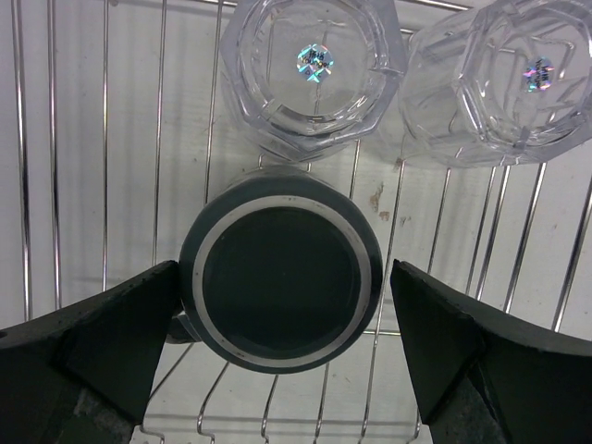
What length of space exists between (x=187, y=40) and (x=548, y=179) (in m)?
0.270

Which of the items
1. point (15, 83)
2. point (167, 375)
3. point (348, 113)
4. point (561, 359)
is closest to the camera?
point (561, 359)

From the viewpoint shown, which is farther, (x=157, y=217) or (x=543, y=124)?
(x=157, y=217)

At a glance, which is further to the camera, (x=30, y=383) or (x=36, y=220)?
(x=36, y=220)

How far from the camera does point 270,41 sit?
0.124 metres

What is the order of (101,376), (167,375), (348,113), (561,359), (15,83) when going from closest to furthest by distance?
(561,359) < (101,376) < (348,113) < (15,83) < (167,375)

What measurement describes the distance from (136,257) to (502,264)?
27.2cm

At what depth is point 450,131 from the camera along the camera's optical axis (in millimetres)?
153

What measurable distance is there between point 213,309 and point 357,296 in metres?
0.057

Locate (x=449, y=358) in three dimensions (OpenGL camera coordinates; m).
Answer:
(0.038, -0.035, -0.094)

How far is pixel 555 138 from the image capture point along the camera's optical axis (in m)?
0.138

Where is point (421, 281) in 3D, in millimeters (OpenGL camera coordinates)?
(39, -19, -118)

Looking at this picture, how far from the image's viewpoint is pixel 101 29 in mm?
218

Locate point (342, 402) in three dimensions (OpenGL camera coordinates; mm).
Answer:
(33, -145, -291)

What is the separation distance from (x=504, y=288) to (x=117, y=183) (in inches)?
11.65

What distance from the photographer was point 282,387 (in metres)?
0.283

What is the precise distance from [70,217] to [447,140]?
0.238 meters

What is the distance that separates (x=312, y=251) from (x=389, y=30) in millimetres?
84

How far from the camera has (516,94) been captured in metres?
0.134

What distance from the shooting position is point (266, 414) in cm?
28.5

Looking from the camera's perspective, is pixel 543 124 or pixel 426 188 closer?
pixel 543 124

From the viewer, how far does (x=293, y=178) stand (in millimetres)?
139

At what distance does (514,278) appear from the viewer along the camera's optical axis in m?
0.279
